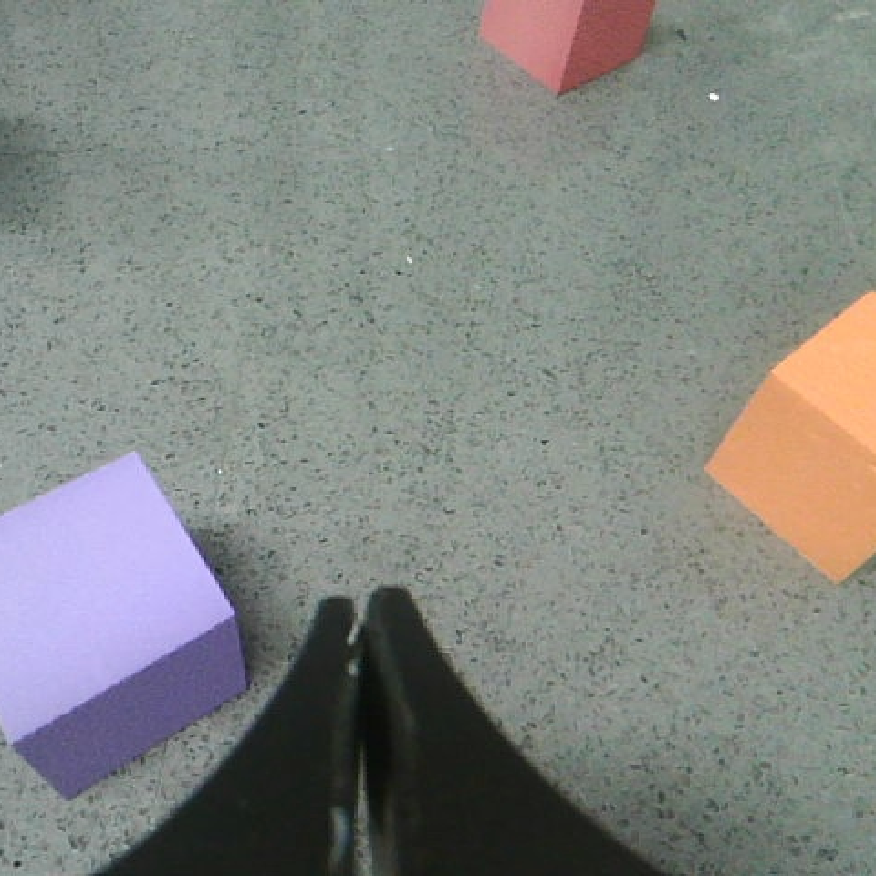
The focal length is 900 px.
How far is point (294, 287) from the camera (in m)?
0.380
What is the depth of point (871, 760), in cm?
28.2
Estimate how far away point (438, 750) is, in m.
0.079
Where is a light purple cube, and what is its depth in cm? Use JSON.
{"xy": [86, 619], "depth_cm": 23.3}
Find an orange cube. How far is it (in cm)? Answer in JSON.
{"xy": [844, 438], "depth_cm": 28.2}
